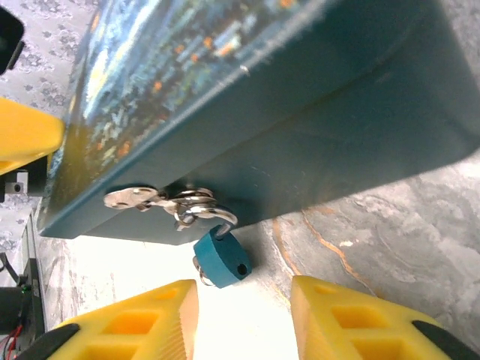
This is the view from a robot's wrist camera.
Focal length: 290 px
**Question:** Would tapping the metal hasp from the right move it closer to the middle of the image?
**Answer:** No

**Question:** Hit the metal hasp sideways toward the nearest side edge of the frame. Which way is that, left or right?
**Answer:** Left

